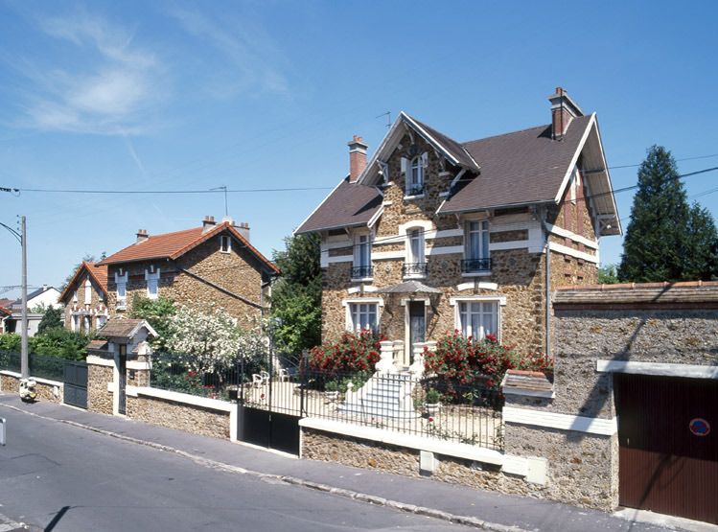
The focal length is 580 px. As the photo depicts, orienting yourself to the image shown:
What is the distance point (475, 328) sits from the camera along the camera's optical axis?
18.5 m

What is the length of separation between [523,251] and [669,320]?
912 centimetres

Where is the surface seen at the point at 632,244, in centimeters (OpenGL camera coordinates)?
(1411, 109, -3009)

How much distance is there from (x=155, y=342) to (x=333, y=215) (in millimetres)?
8003

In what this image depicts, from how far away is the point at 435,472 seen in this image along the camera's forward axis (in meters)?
10.6

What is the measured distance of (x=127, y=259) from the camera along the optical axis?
2864 cm

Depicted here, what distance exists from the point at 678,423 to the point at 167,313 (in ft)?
71.1

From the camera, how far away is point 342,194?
24.4 metres

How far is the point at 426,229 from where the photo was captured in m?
19.7

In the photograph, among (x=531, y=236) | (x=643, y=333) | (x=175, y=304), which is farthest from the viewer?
(x=175, y=304)

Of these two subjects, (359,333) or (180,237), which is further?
(180,237)

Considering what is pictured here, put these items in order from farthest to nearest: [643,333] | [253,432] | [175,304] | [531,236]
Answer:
1. [175,304]
2. [531,236]
3. [253,432]
4. [643,333]

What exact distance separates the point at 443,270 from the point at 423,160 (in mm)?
3872

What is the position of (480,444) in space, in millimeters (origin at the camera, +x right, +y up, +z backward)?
(2155, -3156, -10312)

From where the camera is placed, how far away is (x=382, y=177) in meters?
21.2

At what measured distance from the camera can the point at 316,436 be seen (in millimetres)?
12594

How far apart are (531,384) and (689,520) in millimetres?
2817

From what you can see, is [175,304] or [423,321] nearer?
[423,321]

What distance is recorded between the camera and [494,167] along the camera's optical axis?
19656mm

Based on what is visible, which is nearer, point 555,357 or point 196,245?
point 555,357

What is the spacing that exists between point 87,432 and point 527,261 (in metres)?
13.8

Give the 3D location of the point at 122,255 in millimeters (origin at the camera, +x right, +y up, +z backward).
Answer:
(-12281, 547, -30219)

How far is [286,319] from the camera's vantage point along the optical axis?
964 inches
